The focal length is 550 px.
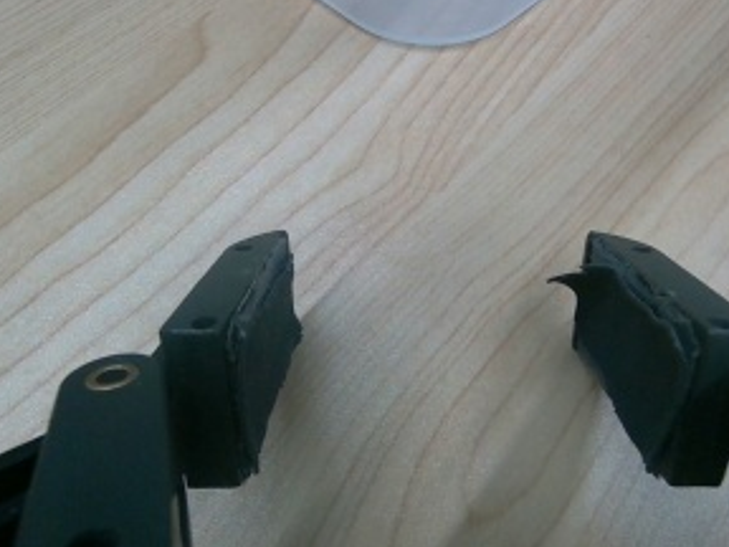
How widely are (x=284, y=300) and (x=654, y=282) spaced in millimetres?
56

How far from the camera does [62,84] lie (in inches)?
5.63

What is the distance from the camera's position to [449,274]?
11.3cm

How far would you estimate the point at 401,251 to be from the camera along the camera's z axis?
4.57 inches

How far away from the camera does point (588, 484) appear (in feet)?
0.30

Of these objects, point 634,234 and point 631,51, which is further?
point 631,51

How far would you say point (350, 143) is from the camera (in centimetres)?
13.0

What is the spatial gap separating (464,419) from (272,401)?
0.04 metres

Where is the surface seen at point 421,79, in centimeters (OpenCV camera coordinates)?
(1.5, -4.9, 13.9)

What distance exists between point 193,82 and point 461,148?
0.07 metres

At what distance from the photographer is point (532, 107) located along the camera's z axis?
13.3 centimetres

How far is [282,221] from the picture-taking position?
0.12 m

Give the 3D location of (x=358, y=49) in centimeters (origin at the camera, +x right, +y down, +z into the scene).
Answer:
(-0.1, -5.8, 14.5)

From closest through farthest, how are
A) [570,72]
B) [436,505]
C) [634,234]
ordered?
[436,505]
[634,234]
[570,72]

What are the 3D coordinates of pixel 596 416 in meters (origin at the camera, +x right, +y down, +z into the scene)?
(0.043, 0.026, 0.098)

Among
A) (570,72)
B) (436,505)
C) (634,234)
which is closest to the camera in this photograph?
(436,505)

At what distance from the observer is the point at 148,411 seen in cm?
6.3

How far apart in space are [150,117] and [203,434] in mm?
92

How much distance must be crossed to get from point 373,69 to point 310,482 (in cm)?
10.0

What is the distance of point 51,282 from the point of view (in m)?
0.12

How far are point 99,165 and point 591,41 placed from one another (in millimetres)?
127

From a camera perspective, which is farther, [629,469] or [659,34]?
[659,34]

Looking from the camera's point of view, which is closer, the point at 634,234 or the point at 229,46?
the point at 634,234
